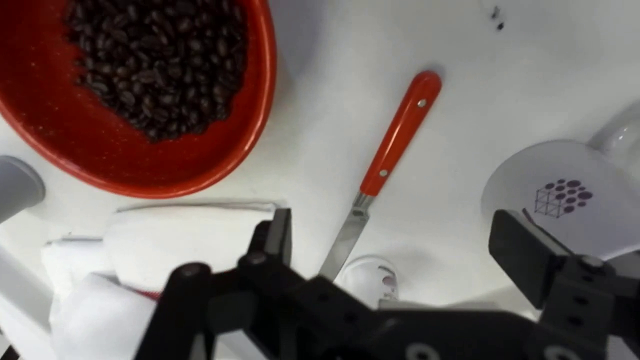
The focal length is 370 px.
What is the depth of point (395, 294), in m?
0.304
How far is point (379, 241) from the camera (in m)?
0.286
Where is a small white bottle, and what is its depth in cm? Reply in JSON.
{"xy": [370, 279], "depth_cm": 30.2}
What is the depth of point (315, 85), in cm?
23.0
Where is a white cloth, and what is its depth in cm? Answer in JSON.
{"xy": [190, 235], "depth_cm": 28.9}
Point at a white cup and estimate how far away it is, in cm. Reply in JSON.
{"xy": [564, 195], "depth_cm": 19.8}
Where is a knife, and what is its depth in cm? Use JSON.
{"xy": [398, 140], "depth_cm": 23.4}
